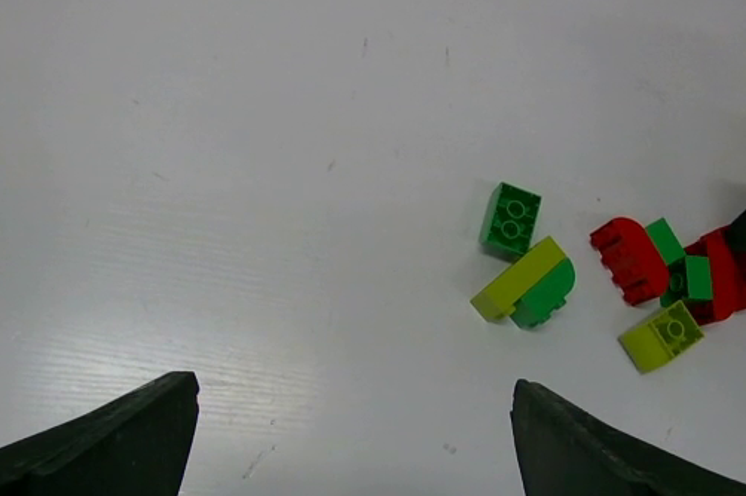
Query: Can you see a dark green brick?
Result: yes
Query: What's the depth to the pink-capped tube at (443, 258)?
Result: This image doesn't seem to have a pink-capped tube in it.
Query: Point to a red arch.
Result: (626, 259)
